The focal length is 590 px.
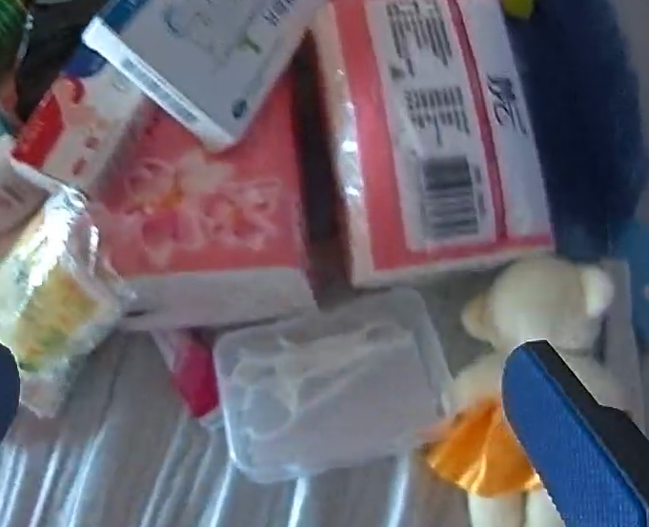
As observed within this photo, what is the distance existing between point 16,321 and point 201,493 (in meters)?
0.101

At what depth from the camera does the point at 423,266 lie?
208mm

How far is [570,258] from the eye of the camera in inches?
9.17

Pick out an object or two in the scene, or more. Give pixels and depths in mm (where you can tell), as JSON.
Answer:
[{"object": "clear plastic case", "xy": [330, 395]}, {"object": "cream teddy bear", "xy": [538, 299], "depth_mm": 204}, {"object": "yellow packet", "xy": [52, 294], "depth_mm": 205}]

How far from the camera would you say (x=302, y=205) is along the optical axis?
22.9cm

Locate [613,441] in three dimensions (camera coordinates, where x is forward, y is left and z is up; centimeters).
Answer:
(8.0, -4.5, -2.9)

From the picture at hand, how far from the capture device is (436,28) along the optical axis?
0.215 m

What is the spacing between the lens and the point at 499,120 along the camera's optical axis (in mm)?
211

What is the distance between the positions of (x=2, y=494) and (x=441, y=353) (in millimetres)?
206

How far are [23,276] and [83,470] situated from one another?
0.091 meters

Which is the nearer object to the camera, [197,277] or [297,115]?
[197,277]

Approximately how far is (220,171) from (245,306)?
5.6 cm

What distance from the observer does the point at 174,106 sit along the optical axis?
0.677 ft

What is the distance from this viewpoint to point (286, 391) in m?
0.236

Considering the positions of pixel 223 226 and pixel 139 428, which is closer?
pixel 223 226

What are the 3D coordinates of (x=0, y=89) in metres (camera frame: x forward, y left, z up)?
(0.239, 0.153, 0.079)

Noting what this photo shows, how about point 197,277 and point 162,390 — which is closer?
point 197,277

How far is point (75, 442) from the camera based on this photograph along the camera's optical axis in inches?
9.39
